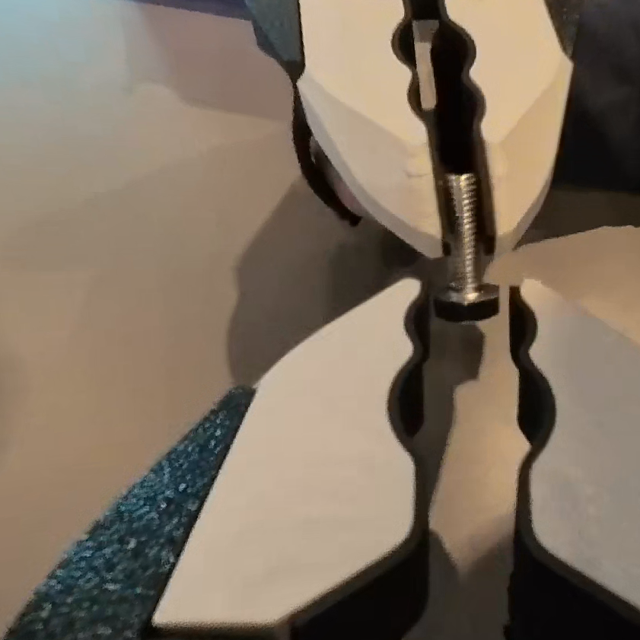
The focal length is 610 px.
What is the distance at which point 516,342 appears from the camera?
117mm

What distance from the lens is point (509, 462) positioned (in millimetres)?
211

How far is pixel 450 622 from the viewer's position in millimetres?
186

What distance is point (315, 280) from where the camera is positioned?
27.2cm

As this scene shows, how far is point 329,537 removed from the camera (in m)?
0.073

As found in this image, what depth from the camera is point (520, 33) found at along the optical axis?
14.5cm

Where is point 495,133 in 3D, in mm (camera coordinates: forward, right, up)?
(123, 37, 39)

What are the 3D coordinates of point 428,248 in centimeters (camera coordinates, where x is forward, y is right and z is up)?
(12.5, 2.3, 1.5)

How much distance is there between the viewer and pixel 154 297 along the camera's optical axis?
0.280 metres

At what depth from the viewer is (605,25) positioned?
238 mm

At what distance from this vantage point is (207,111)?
347 mm
